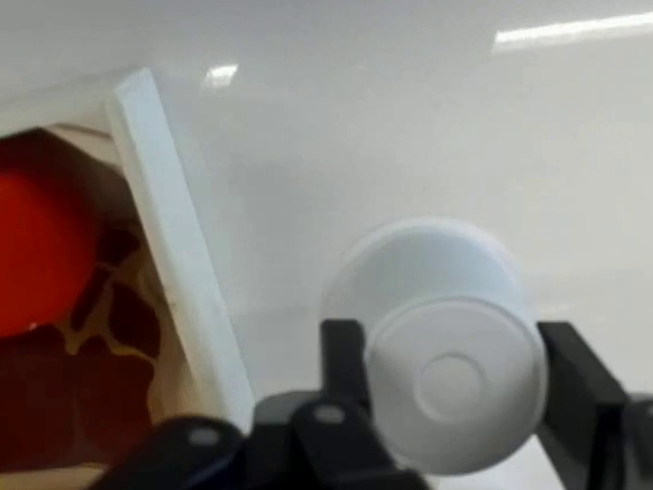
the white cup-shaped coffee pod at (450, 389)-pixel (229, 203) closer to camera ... white cup-shaped coffee pod at (450, 389)
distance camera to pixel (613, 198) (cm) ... 26.7
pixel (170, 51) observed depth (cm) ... 24.3
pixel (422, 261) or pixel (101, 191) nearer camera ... pixel (422, 261)
